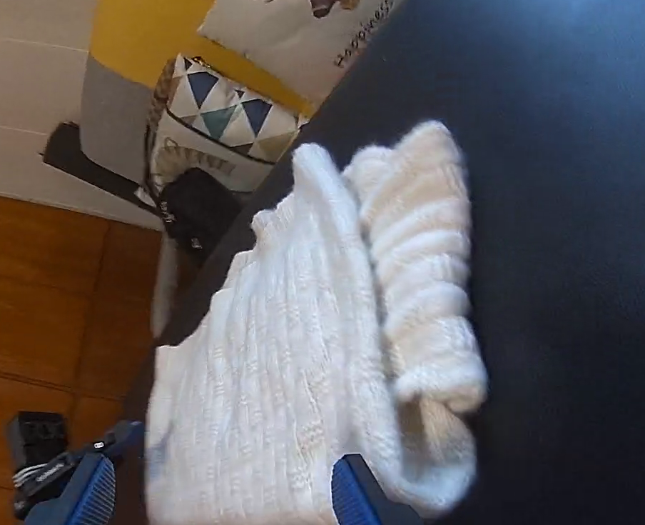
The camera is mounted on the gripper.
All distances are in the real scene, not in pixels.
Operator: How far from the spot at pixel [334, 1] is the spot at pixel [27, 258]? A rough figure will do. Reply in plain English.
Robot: Looks like 142 centimetres.
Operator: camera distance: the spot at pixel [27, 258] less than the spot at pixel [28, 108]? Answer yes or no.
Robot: no
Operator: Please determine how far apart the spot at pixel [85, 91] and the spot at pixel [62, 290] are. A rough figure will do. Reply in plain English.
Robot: The distance is about 82 centimetres.
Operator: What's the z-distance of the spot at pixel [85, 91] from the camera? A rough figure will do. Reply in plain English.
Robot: Its depth is about 96 centimetres.
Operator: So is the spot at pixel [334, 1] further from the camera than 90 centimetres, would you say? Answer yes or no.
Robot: no
